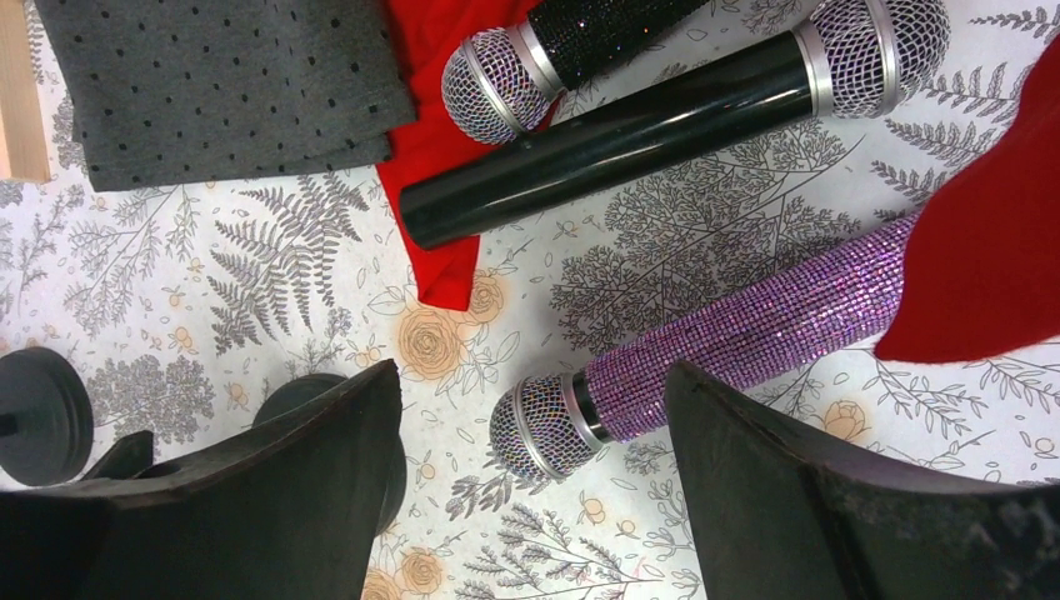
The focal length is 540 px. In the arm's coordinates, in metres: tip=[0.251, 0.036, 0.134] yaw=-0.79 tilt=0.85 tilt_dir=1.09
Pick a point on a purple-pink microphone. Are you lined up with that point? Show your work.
Purple-pink microphone: at (823, 305)
Spot straight below the gripper: (622, 323)
Offset right in the image ~ 0.086 m
Offset up in the image ~ 0.013 m
Image right, in the arm's axes = (cos(yaw), sin(yaw)) = (cos(-0.79), sin(-0.79)) = (0.704, -0.710)
Image up, in the arm's axes = (-sin(yaw), cos(yaw)) = (0.710, 0.704)
Move = offset right * image right + offset up * image up = 0.086 * (0.704, -0.710) + 0.013 * (0.710, 0.704) = (0.070, -0.052) m
Goal = tip + move = (0.251, 0.036) + (0.070, -0.052) = (0.321, -0.016) m
Distance to move = sqrt(0.070**2 + (-0.052)**2) = 0.087 m
Lined up (within 0.02 m)? 0.087 >= 0.02, so no
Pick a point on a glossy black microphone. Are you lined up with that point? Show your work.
Glossy black microphone: at (840, 68)
Spot straight below the gripper: (622, 323)
Offset right in the image ~ 0.088 m
Offset up in the image ~ 0.100 m
Image right, in the arm's axes = (cos(yaw), sin(yaw)) = (cos(-0.79), sin(-0.79)) = (0.704, -0.710)
Image up, in the arm's axes = (-sin(yaw), cos(yaw)) = (0.710, 0.704)
Move = offset right * image right + offset up * image up = 0.088 * (0.704, -0.710) + 0.100 * (0.710, 0.704) = (0.133, 0.008) m
Goal = tip + move = (0.251, 0.036) + (0.133, 0.008) = (0.384, 0.044) m
Distance to move = sqrt(0.133**2 + 0.008**2) = 0.133 m
Lined up (within 0.02 m)? 0.133 >= 0.02, so no
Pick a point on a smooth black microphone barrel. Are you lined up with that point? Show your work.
Smooth black microphone barrel: at (741, 96)
Spot straight below the gripper: (622, 323)
Offset right in the image ~ 0.055 m
Offset up in the image ~ 0.095 m
Image right, in the arm's axes = (cos(yaw), sin(yaw)) = (cos(-0.79), sin(-0.79)) = (0.704, -0.710)
Image up, in the arm's axes = (-sin(yaw), cos(yaw)) = (0.710, 0.704)
Move = offset right * image right + offset up * image up = 0.055 * (0.704, -0.710) + 0.095 * (0.710, 0.704) = (0.106, 0.028) m
Goal = tip + move = (0.251, 0.036) + (0.106, 0.028) = (0.357, 0.064) m
Distance to move = sqrt(0.106**2 + 0.028**2) = 0.110 m
Lined up (within 0.02 m)? 0.110 >= 0.02, so no
